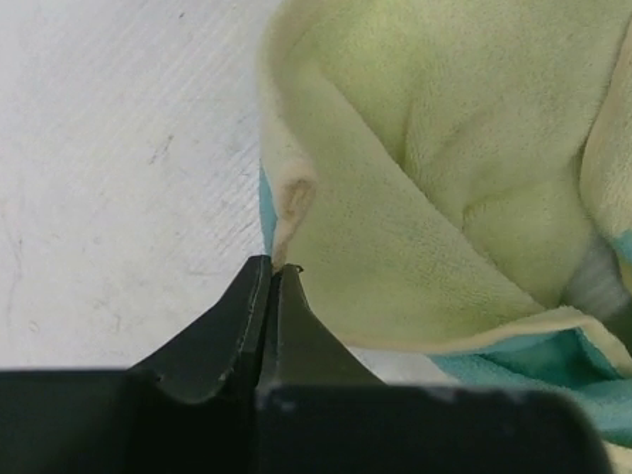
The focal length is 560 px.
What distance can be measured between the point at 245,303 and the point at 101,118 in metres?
0.16

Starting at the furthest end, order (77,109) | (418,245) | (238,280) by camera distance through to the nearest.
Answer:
(77,109)
(418,245)
(238,280)

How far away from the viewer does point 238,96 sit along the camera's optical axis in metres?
0.22

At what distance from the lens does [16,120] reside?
238 millimetres

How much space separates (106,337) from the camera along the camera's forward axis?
253 millimetres

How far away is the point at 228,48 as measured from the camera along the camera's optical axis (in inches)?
8.61

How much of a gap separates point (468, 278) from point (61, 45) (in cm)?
18.9

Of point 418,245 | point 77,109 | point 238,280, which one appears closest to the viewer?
point 238,280

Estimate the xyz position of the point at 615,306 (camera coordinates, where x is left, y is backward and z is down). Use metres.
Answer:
(-0.108, -0.206, 0.025)

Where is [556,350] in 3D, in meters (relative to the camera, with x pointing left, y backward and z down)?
(-0.083, -0.197, 0.039)

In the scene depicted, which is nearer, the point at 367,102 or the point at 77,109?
the point at 367,102

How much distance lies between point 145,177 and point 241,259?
0.05 m

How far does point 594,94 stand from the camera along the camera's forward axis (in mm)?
191

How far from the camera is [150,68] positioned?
225mm

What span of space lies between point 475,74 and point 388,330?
0.316ft

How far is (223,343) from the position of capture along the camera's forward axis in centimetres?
8.9

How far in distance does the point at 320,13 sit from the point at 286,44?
0.055 feet

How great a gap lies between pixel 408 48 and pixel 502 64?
1.30 inches

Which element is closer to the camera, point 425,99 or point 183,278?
point 425,99

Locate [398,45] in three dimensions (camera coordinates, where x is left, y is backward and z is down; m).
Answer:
(-0.030, -0.201, -0.070)

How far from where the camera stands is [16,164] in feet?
0.79

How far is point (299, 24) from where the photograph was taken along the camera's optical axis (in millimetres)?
204

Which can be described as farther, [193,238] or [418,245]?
[193,238]
